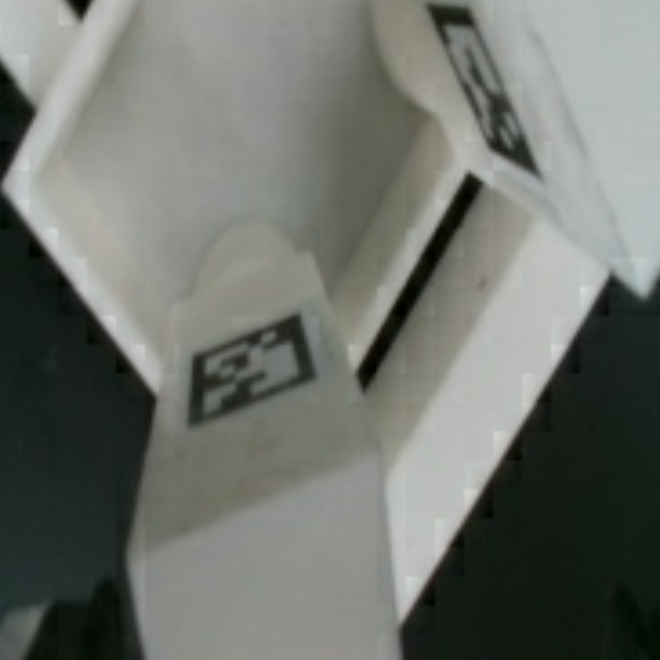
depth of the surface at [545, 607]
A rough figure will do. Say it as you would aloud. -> one hundred ninety-one millimetres
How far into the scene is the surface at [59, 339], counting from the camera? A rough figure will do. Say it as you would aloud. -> one hundred forty-eight millimetres
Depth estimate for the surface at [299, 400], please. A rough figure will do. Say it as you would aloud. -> eighty-two millimetres
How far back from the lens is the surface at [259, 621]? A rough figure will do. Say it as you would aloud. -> seventy millimetres
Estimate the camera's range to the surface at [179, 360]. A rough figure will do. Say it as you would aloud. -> one hundred two millimetres
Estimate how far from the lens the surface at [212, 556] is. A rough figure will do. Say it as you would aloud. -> sixty-seven millimetres
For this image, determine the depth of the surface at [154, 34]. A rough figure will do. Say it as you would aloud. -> one hundred thirty-eight millimetres
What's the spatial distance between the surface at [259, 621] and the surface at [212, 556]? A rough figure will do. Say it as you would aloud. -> eight millimetres
